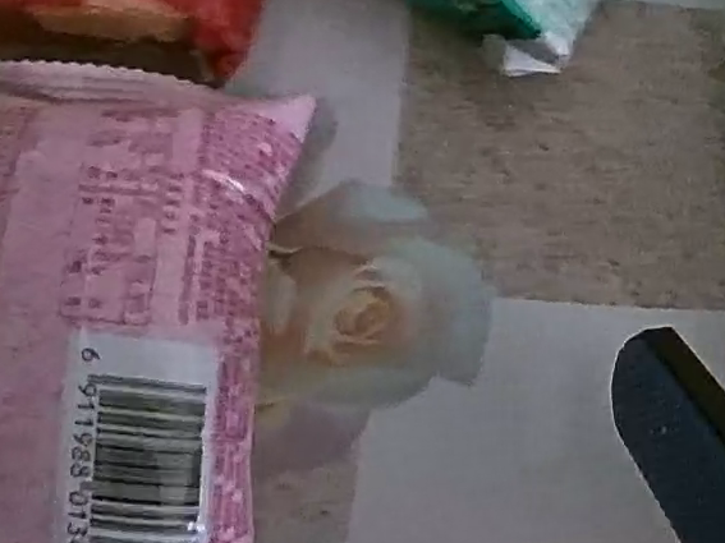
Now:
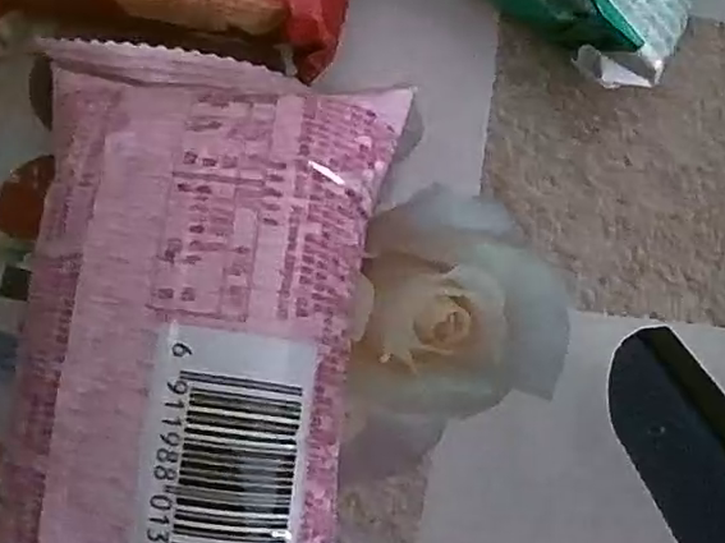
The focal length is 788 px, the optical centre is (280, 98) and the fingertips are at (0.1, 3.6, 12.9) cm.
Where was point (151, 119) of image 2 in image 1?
[59, 136]
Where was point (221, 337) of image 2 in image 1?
[127, 342]
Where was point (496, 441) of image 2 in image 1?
[422, 428]
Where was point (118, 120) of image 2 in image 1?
[30, 139]
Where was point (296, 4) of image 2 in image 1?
[201, 12]
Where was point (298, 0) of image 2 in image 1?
[204, 8]
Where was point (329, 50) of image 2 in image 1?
[240, 54]
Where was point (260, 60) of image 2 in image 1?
[170, 69]
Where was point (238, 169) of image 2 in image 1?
[139, 181]
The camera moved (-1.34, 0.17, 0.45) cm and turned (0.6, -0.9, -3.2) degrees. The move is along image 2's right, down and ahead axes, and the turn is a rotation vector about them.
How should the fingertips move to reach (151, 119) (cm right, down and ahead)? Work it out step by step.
Match in image 1: (59, 136)
Lens distortion: small
With the camera's turn undone = (59, 136) rotated by (-0.6, 0.9, 3.2) degrees = (70, 132)
Parallax in x = 70 - 151 = -81 px
Pixels from centre = 70 - 280 = -210 px
Depth = (focal length * move right - pixels from centre * move ahead) / parallax = (788 * (-1.34) - (-210) * 0.45) / (-81) = (-1055.92 - (-94.5)) / (-81) = -961.42 / (-81) = 11.9 cm
Right of the camera = (x - centre x) * depth / focal length = (151 - 280) * 11.9 / 788 = -1.9 cm
Down from the camera = (y - centre y) * depth / focal length = (119 - 98) * 11.9 / 788 = 0.3 cm
Offset = (right, down, depth) - fingertips = (-1.9, 0.3, 11.9) - (0.1, 3.6, 12.9) = (-2.0, -3.3, -1.0) cm
Between the fingers? no
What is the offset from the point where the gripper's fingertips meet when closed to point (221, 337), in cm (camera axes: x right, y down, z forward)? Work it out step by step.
Match in image 1: (127, 342)
Lens distortion: small
With the camera's turn undone = (127, 342) rotated by (-0.6, 0.9, 3.2) degrees = (126, 342)
Parallax in x = 126 - 221 = -95 px
Pixels from centre = 126 - 280 = -154 px
Depth = (focal length * move right - pixels from centre * move ahead) / parallax = (788 * (-1.34) - (-154) * 0.45) / (-95) = (-1055.92 - (-69.3)) / (-95) = -986.62 / (-95) = 10.4 cm
Right of the camera = (x - centre x) * depth / focal length = (221 - 280) * 10.4 / 788 = -0.8 cm
Down from the camera = (y - centre y) * depth / focal length = (337 - 98) * 10.4 / 788 = 3.2 cm
Offset = (right, down, depth) - fingertips = (-0.8, 3.2, 10.4) - (0.1, 3.6, 12.9) = (-0.9, -0.4, -2.5) cm
Between the fingers? maybe
